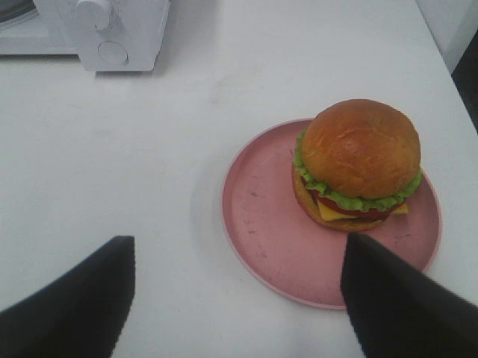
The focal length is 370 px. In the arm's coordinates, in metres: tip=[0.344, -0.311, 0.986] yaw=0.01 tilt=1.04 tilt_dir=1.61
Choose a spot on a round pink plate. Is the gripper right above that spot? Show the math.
Round pink plate: pixel (261, 216)
Spot straight below the gripper: below the image
Offset right in the image ~ 0.020 m
Offset up in the image ~ 0.146 m
Image right, in the arm's axes = (cos(yaw), sin(yaw)) = (cos(0.01), sin(0.01)) = (1.000, 0.010)
Image up, in the arm's axes = (-sin(yaw), cos(yaw)) = (-0.010, 1.000)
Move = offset right * image right + offset up * image up = 0.020 * (1.000, 0.010) + 0.146 * (-0.010, 1.000) = (0.019, 0.146) m
New position = tip + move = (0.344, -0.311) + (0.019, 0.146) = (0.363, -0.165) m
Distance to move = sqrt(0.019**2 + 0.146**2) = 0.147 m
Lined up (within 0.02 m)? 0.147 >= 0.02, so no
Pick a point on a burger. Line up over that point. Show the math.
Burger: pixel (358, 159)
Spot straight below the gripper: below the image
Offset right in the image ~ 0.098 m
Offset up in the image ~ 0.146 m
Image right, in the arm's axes = (cos(yaw), sin(yaw)) = (cos(0.01), sin(0.01)) = (1.000, 0.010)
Image up, in the arm's axes = (-sin(yaw), cos(yaw)) = (-0.010, 1.000)
Move = offset right * image right + offset up * image up = 0.098 * (1.000, 0.010) + 0.146 * (-0.010, 1.000) = (0.097, 0.147) m
New position = tip + move = (0.344, -0.311) + (0.097, 0.147) = (0.441, -0.164) m
Distance to move = sqrt(0.097**2 + 0.147**2) = 0.176 m
Lined up to begin with (within 0.02 m)? 0.176 >= 0.02, so no
